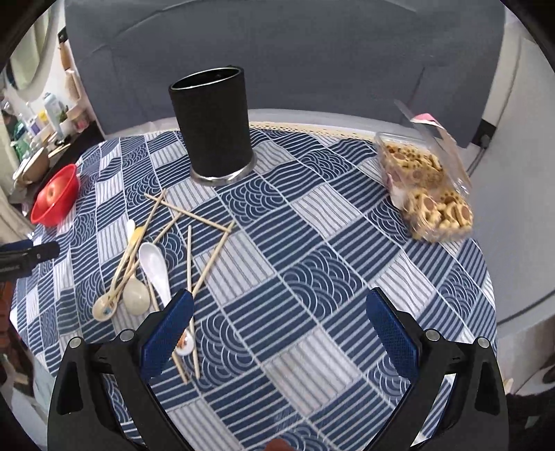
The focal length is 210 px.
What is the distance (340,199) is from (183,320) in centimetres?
26.4

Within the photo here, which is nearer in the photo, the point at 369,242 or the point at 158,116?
the point at 369,242

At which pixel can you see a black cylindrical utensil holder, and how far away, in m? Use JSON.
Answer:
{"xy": [213, 130], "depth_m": 0.249}

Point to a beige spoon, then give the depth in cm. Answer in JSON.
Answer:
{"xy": [136, 295], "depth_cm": 21.0}

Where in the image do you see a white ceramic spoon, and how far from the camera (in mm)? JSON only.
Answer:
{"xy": [155, 269], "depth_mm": 225}

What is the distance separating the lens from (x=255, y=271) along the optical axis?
0.240 m

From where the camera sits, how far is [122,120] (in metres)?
0.470

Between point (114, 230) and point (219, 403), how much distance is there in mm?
297

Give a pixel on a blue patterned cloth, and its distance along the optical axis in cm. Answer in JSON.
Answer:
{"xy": [312, 278], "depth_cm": 23.4}

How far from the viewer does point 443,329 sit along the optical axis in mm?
183

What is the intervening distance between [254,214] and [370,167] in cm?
21.4

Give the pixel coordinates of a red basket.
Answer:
(57, 201)

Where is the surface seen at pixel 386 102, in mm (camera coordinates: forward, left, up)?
(384, -255, 299)

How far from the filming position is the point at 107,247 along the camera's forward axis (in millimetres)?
259

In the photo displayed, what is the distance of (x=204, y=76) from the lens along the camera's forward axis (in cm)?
25.2

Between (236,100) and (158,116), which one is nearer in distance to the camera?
(236,100)

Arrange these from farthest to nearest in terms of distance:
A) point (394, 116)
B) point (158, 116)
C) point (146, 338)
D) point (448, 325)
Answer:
point (158, 116)
point (394, 116)
point (448, 325)
point (146, 338)

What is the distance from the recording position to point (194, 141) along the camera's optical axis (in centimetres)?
26.1

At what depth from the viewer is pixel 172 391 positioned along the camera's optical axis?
0.159m

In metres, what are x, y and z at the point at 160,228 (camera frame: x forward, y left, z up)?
(0.277, 0.169, 0.003)

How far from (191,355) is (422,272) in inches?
11.55

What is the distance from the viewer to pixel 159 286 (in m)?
0.220
